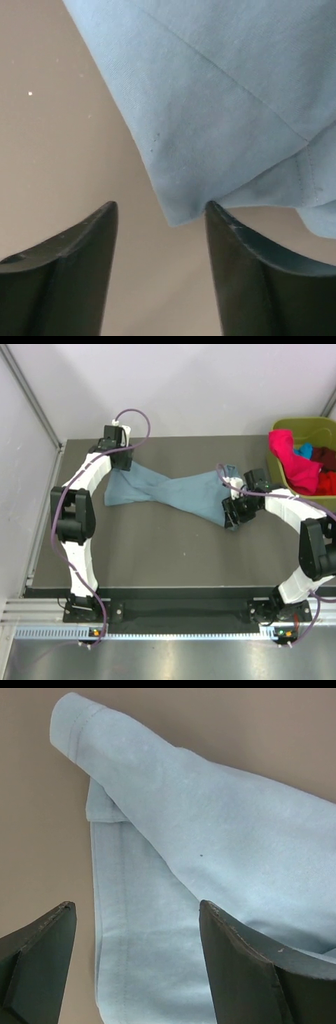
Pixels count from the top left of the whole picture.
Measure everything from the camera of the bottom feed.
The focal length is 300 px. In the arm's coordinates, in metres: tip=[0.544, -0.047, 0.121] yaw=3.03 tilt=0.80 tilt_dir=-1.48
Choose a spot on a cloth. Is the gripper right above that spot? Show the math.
Cloth: pixel (206, 878)
Spot straight below the gripper: (160, 884)
Offset right in the picture: about 0.036 m
Offset up in the picture: about 0.005 m
Picture right, in the arm's axes = (cos(yaw), sin(yaw)) = (cos(3.03), sin(3.03)) = (-0.994, 0.111)
Picture up, in the arm's axes = (-sin(yaw), cos(yaw)) = (-0.111, -0.994)
Move = offset right * picture right + offset up * picture up = 0.036 * (-0.994, 0.111) + 0.005 * (-0.111, -0.994) = (-0.036, -0.001) m
Target = tip + move = (0.544, -0.047) + (-0.036, -0.001) = (0.508, -0.048) m
Length of the move = sqrt((-0.036)^2 + (-0.001)^2) = 0.036 m
Lined up (within 0.02 m)? 0.036 >= 0.02, so no
